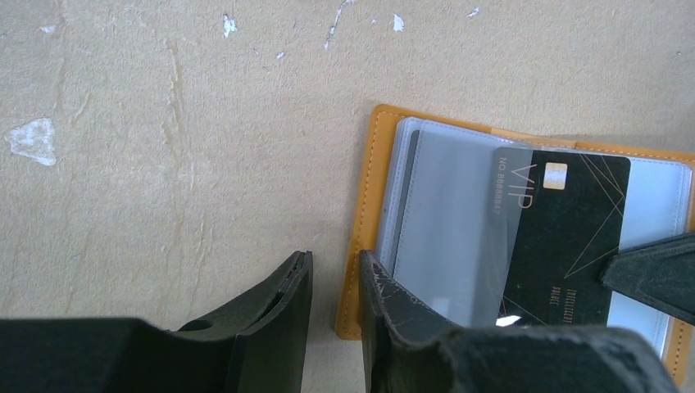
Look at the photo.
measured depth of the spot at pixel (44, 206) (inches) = 5.2
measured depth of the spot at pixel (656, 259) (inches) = 5.3
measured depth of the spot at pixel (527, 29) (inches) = 6.5
